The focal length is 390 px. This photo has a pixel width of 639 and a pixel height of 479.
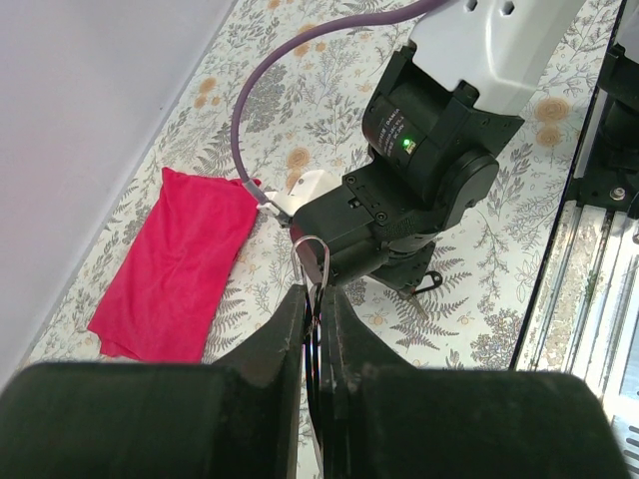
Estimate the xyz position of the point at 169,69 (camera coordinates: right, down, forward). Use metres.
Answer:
(-0.312, -0.358, 0.786)

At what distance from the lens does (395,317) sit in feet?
1.54

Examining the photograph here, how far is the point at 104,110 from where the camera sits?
27.45 inches

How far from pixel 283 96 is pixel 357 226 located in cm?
50.5

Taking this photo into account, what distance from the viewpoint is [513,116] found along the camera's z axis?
217 millimetres

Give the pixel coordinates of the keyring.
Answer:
[312,251]

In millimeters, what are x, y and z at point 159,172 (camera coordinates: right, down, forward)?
(-304, -136, 723)

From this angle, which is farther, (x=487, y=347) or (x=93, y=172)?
(x=93, y=172)

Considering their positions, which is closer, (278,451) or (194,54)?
(278,451)

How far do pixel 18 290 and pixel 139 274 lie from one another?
0.23 metres

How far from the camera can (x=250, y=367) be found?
0.07 m

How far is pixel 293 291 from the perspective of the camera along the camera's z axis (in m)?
0.13

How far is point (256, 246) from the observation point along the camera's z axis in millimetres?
581

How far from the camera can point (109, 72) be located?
0.69 metres

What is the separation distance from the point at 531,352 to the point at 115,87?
78.1 cm

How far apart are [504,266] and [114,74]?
72.0cm

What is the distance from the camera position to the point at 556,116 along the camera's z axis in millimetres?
490

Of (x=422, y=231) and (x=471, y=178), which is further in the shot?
(x=422, y=231)
